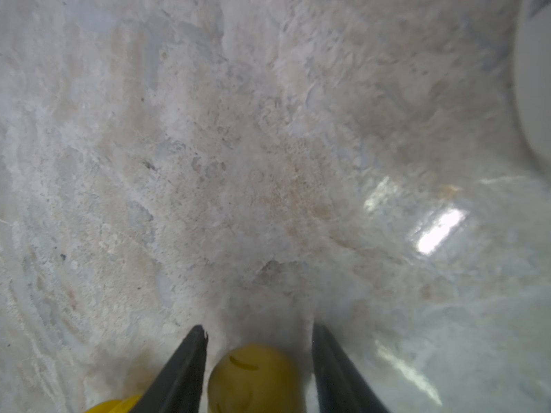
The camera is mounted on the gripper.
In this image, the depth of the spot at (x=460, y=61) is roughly 7.2 centimetres.
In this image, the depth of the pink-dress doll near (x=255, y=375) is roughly 8.6 centimetres.
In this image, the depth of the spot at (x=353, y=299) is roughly 9.1 centimetres.
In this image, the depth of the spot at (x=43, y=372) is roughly 14.5 centimetres.
